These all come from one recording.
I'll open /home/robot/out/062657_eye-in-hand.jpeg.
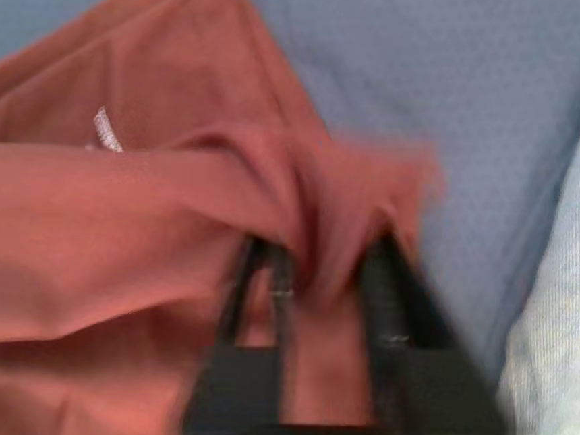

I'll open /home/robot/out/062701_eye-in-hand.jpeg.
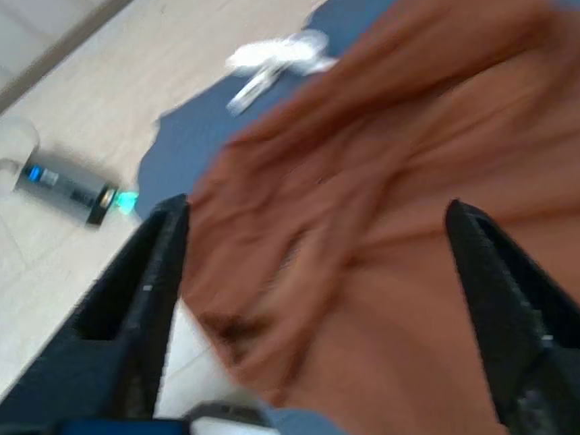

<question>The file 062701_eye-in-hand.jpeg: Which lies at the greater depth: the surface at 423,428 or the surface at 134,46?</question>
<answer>The surface at 134,46.</answer>
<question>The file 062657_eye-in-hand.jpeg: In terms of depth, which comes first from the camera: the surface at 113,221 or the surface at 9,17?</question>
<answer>The surface at 113,221.</answer>
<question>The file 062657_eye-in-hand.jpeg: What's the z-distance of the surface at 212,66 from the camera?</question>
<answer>22.4 centimeters.</answer>
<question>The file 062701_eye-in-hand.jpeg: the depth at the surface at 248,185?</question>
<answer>29.3 centimeters.</answer>
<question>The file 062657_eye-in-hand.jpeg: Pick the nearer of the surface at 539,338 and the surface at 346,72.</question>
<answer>The surface at 539,338.</answer>
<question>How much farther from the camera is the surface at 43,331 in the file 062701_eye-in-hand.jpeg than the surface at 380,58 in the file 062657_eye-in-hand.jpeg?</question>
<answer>82.9 centimeters.</answer>
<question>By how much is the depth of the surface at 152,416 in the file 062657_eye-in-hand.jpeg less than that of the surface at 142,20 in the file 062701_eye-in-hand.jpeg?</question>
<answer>97.8 centimeters.</answer>
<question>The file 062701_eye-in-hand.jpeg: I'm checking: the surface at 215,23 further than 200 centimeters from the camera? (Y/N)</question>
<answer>N.</answer>
